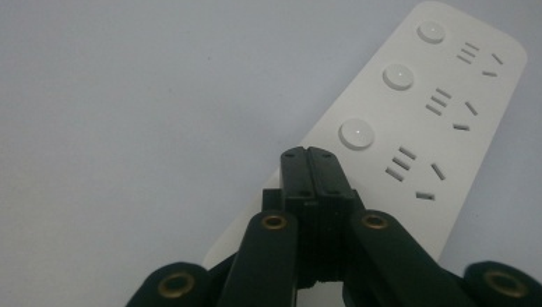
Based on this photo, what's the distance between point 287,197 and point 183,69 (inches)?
Best guess: 5.2 inches.
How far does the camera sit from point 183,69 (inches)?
About 7.0 inches.
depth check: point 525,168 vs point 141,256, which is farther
I think point 525,168.
